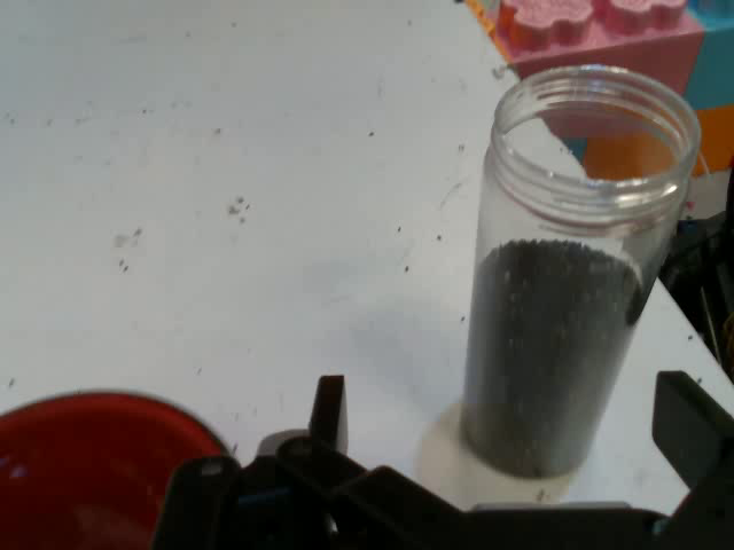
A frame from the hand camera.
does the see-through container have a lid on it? no, its top is open.
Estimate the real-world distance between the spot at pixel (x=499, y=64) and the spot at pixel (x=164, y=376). Approx. 14.3 inches
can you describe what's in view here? a clear cylindrical jar partly filled with dark grains stands on a white surface, with black gripper fingers at the bottom of the view. part of a shiny red round object shows in the lower left. some chunky pink, blue and orange toy bricks are in the top right corner.
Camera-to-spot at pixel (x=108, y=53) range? Approx. 24.2 inches
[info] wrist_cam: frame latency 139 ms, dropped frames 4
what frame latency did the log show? 139 ms
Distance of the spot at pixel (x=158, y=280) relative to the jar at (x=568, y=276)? Approx. 11.2 inches
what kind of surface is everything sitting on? it's a white tabletop with small dark specks scattered on it.
